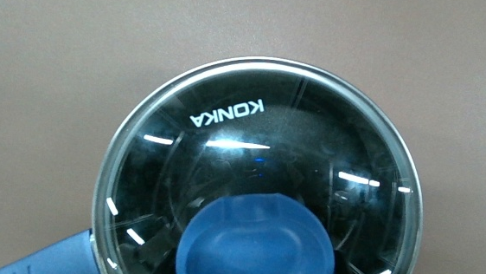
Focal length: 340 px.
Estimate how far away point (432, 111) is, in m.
0.259
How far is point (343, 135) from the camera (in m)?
0.181
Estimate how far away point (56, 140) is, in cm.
25.8
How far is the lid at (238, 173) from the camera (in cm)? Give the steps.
Real span: about 16.9 cm
Edges: (101, 168), (418, 181)
Span in pixels = sqrt((418 - 101)^2 + (181 - 168)^2) = 317 px
Distance = focal length * real span / span in pixels = 340 * 16.9 / 317 = 18.1 cm
